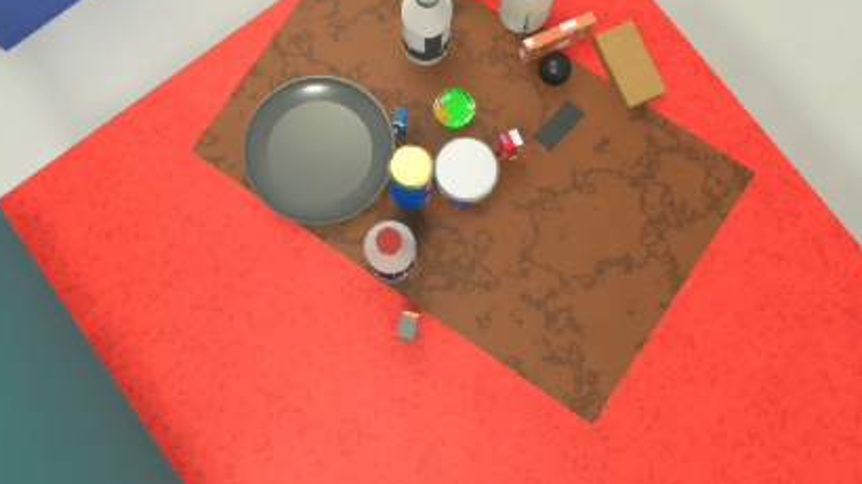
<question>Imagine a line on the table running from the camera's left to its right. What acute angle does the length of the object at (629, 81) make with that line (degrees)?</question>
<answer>67°</answer>
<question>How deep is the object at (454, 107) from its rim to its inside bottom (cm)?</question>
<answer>1.0 centimetres</answer>
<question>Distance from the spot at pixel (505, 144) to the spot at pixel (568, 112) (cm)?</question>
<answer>12.9 centimetres</answer>
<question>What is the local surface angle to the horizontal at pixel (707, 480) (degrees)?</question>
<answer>0°</answer>
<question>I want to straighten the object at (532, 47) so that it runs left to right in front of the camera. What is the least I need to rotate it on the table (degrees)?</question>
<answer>24°</answer>
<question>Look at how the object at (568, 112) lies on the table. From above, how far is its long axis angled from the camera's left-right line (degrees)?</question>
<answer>47°</answer>
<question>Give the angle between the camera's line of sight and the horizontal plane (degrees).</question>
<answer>81°</answer>
